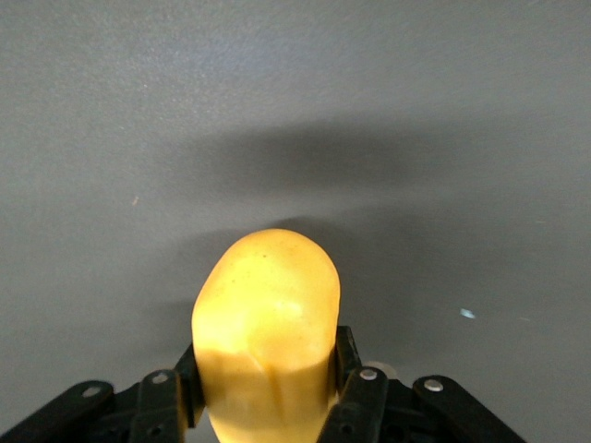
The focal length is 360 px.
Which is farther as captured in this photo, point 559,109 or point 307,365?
point 559,109

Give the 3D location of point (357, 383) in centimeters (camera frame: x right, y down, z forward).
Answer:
(1.9, 4.9, 11.2)

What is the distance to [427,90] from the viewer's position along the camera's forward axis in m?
0.157

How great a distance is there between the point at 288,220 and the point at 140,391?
9.2cm

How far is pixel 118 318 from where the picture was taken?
0.180 meters

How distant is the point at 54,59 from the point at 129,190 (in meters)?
0.060

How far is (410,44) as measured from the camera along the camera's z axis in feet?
0.496

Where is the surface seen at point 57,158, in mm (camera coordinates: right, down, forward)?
(-106, -30, 157)

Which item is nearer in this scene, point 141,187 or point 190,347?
point 190,347

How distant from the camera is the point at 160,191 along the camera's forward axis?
0.163 metres

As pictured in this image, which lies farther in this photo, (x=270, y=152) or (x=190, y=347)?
(x=270, y=152)

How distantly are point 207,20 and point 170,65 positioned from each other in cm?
2.3

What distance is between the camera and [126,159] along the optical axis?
0.158 meters

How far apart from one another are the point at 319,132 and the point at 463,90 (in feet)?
0.218

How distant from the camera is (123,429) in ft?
0.340

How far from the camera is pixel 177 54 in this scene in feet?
0.484

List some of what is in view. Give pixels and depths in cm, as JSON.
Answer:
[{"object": "potato", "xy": [267, 331], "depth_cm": 12.3}]

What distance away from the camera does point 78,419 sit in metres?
0.095
